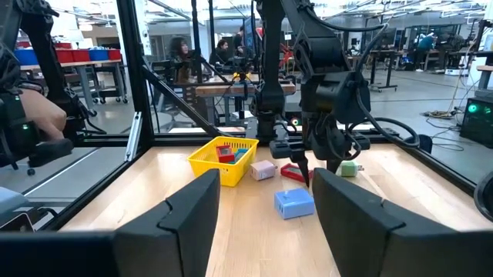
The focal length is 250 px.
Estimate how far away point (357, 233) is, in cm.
7.2
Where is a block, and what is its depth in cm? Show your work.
Pixel: (293, 201)
Opposite edges: (292, 190), (296, 216)
Span in pixels = √((296 − 292)² + (216 − 190)²) = 26 px
Physical span ≈ 4.4 cm
Distance = focal length × physical span ÷ span in pixels = 250 × 4.4 ÷ 26 = 42.3 cm
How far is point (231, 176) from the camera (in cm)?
49.8
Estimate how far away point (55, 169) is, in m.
2.573
